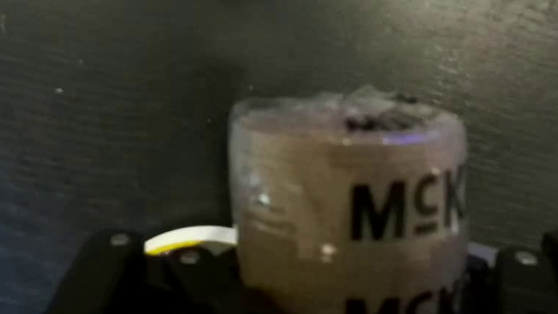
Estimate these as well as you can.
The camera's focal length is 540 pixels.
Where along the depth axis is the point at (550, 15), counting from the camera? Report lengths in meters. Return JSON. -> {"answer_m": 0.219}
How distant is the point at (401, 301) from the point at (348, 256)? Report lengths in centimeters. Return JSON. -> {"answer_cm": 1.7}
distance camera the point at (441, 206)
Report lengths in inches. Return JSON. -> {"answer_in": 5.0}
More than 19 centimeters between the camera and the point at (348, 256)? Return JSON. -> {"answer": false}
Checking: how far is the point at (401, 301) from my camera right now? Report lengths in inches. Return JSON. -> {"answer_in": 5.0}
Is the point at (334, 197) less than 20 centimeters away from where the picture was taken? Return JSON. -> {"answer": true}
